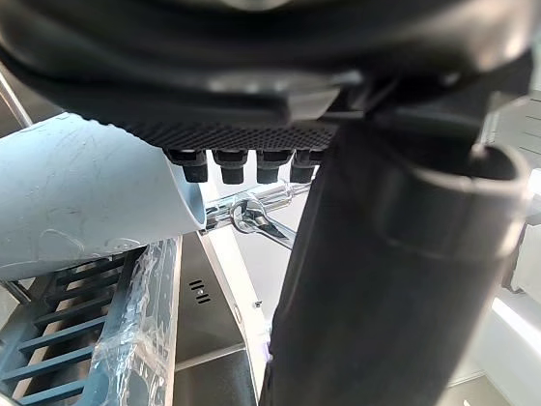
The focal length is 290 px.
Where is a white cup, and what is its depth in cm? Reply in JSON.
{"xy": [70, 190], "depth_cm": 13.1}
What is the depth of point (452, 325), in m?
0.054
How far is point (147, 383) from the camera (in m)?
0.145
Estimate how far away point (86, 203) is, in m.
0.134
